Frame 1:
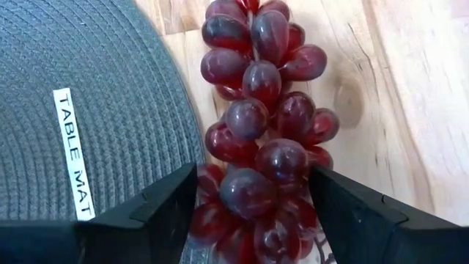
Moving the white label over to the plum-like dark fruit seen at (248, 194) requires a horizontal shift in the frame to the right.
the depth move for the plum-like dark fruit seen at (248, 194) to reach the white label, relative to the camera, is farther
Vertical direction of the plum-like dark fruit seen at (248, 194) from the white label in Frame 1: down
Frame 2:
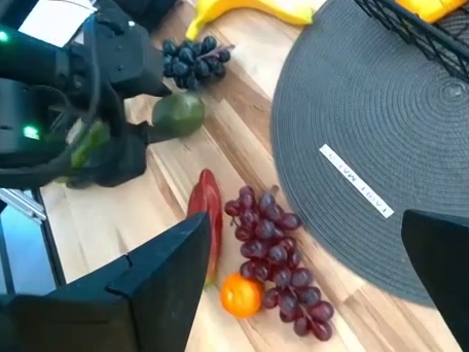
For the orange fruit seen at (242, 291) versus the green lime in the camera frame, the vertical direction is down.
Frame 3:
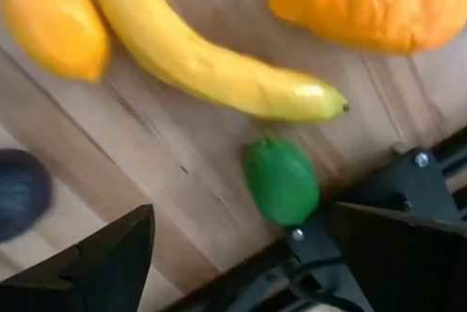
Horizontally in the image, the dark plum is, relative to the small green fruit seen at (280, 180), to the left.
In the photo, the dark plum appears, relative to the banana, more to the left.
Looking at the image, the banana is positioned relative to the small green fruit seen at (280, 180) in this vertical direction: up.
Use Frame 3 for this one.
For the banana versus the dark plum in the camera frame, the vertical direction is up.
